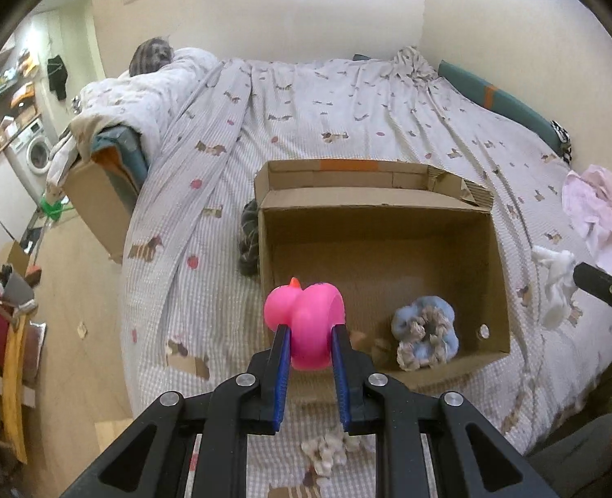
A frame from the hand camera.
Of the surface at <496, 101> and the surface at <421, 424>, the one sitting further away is the surface at <496, 101>.
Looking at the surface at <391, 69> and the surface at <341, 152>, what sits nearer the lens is the surface at <341, 152>.
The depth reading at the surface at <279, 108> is 750 mm.
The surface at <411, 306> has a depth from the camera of 291 mm.
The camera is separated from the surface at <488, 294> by 263 mm.
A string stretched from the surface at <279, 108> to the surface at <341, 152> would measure 342 mm.
